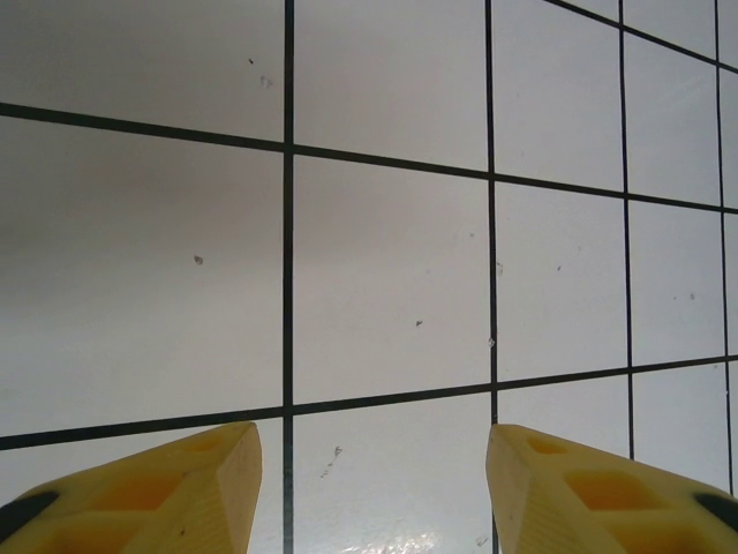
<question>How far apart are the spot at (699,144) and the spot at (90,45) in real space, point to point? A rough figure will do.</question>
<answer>34 cm.</answer>
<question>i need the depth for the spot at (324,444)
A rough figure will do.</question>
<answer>18 cm.</answer>
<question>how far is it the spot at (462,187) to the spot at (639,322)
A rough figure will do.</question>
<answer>14 cm.</answer>
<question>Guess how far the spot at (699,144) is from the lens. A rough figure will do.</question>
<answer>30 cm.</answer>
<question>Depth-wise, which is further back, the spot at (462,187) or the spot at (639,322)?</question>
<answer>The spot at (639,322).</answer>
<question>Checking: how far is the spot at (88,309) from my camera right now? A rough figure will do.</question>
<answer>14 cm.</answer>
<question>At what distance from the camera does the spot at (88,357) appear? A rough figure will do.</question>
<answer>14 cm.</answer>
